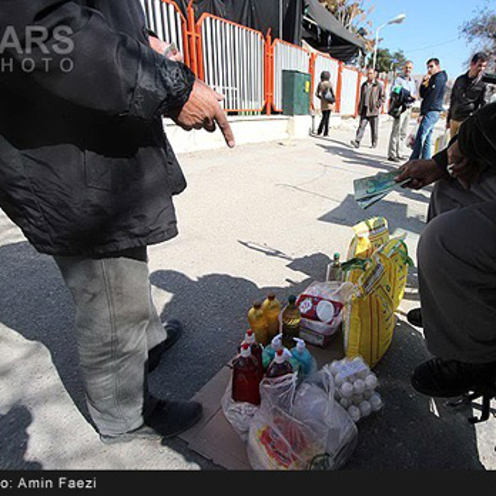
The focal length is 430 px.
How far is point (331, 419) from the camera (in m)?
1.106
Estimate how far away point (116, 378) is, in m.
1.056
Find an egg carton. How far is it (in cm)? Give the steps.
Position in the image: (355, 386)
Edges: (341, 359), (369, 414)
Apparent span = √((369 − 341)² + (414 − 359)²) = 62 px
Real span ≈ 18.1 cm
Distance from the camera = focal length × real span ÷ apparent span = 430 × 18.1 ÷ 62 = 125.5 cm
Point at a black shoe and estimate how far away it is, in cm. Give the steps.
Position in the image: (161, 421)
Edges: (103, 442), (201, 406)
Apparent span = √((201 − 103)² + (442 − 406)²) = 104 px
Real span ≈ 28.8 cm
Distance from the camera = focal length × real span ÷ apparent span = 430 × 28.8 ÷ 104 = 119.1 cm
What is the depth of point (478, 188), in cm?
122.8
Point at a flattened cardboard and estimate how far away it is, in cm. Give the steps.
Position in the image: (218, 425)
Edges: (193, 449), (339, 334)
Apparent span = √((339 − 193)² + (449 − 334)²) = 186 px
Real span ≈ 51.9 cm
Distance from the camera = focal length × real span ÷ apparent span = 430 × 51.9 ÷ 186 = 120.0 cm
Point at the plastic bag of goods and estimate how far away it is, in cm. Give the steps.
Position in the image: (300, 426)
Edges: (248, 435), (349, 418)
Apparent span = √((349 − 248)² + (435 − 418)²) = 102 px
Real span ≈ 26.1 cm
Distance from the camera = focal length × real span ÷ apparent span = 430 × 26.1 ÷ 102 = 110.0 cm
